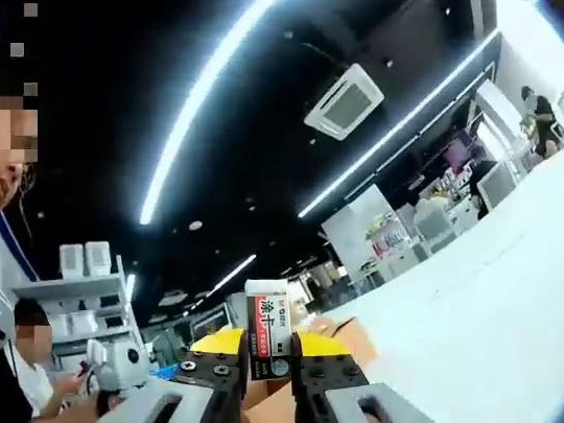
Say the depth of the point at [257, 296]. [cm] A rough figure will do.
12 cm
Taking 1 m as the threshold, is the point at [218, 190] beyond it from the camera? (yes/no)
yes
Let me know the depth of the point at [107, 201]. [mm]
2033 mm
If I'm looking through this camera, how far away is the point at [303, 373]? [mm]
64 mm
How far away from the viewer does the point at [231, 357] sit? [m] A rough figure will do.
0.07 m
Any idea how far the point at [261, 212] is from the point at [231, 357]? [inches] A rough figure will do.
151 in
